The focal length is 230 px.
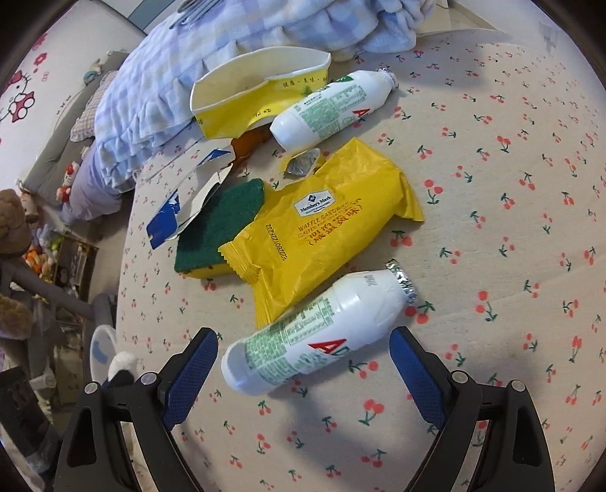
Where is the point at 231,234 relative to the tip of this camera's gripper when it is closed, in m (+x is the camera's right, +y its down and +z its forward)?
(-0.050, -0.058, 0.020)

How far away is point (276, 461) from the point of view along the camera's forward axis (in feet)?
0.42

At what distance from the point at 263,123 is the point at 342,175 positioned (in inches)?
3.61

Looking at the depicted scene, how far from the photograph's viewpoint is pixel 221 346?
0.550 ft

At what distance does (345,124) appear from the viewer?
157 millimetres

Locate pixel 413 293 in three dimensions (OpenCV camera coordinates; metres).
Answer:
(0.050, 0.012, 0.099)

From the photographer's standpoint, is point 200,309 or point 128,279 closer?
point 200,309

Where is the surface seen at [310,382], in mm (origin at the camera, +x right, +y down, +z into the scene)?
(3, 74, 135)

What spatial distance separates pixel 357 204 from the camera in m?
0.12

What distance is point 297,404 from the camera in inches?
5.29

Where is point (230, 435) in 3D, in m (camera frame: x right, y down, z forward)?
(-0.061, 0.137, 0.146)

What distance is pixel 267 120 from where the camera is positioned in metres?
0.17

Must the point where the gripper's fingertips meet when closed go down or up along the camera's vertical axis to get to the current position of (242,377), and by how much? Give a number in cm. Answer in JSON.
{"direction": "down", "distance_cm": 2.4}

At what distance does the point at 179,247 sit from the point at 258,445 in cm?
16.9

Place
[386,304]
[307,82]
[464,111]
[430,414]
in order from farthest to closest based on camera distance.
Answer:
1. [307,82]
2. [464,111]
3. [386,304]
4. [430,414]

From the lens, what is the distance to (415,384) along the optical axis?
0.08m

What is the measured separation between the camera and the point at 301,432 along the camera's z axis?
128 mm

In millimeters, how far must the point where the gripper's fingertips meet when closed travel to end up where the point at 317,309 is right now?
27

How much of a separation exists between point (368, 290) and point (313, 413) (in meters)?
0.09

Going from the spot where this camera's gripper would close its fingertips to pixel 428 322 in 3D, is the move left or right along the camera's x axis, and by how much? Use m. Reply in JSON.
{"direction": "right", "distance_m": 0.068}

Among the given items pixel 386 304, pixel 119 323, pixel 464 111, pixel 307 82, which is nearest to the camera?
pixel 386 304

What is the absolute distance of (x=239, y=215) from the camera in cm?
15.1

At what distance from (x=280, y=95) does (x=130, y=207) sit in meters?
1.29

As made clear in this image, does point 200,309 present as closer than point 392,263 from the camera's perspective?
No

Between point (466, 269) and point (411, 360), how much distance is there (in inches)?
2.67

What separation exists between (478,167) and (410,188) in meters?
0.06

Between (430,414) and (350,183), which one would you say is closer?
(430,414)
